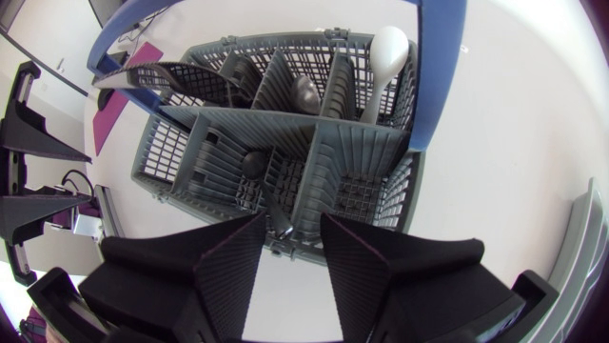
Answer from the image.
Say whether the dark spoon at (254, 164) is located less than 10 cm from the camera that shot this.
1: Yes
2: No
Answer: 2
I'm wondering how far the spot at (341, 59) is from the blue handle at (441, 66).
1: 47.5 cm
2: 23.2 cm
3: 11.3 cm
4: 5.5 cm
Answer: 3
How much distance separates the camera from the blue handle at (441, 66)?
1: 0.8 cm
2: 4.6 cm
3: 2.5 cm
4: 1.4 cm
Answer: 2
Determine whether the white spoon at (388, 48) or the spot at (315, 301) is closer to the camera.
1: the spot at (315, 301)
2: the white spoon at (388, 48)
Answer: 2
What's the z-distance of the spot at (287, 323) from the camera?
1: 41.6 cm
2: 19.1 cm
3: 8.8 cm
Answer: 2
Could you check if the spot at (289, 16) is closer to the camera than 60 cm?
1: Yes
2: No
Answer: 1
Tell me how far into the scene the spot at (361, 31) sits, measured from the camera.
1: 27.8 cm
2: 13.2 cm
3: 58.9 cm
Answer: 1
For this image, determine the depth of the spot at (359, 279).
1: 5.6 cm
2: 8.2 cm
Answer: 1
